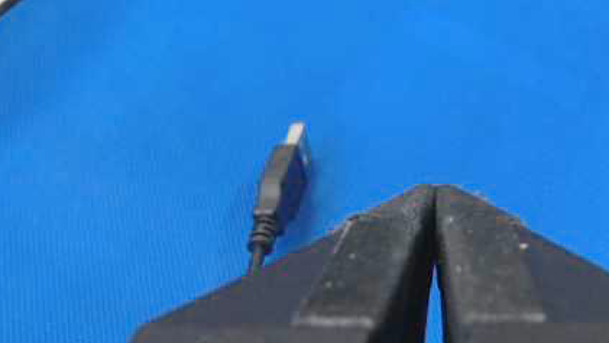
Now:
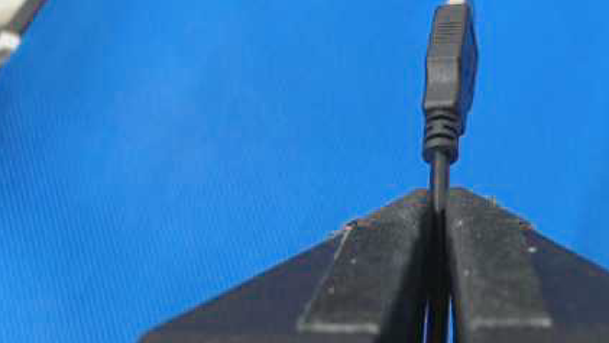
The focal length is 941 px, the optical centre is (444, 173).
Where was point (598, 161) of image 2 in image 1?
hidden
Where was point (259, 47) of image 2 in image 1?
[184, 98]
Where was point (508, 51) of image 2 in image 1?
[409, 141]
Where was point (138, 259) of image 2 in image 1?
[28, 256]
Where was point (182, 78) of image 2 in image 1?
[107, 111]
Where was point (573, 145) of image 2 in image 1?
hidden
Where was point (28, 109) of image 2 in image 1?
out of view
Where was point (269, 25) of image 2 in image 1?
[197, 82]
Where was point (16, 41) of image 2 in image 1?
out of view
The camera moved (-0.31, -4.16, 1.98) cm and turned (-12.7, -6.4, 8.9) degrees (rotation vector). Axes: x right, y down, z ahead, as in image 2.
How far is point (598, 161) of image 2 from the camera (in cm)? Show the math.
In image 1: hidden, so can't triangulate
Depth ≈ 25.8 cm
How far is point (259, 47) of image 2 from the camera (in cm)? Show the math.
In image 1: (184, 98)
Lens distortion: small
Corrected for the turn = (184, 98) rotated by (12.7, 6.4, -8.9) degrees = (262, -79)
Parallax in y = -79 − 47 = -126 px
Pixels from centre = -79 − 173 = -252 px
Depth = (focal length × move down − pixels from centre × move ahead) ÷ parallax = (941 × (-4.16) − (-252) × 1.98) ÷ (-126) = (-3914.56 − (-498.96)) ÷ (-126) = -3415.6 ÷ (-126) = 27.1 cm
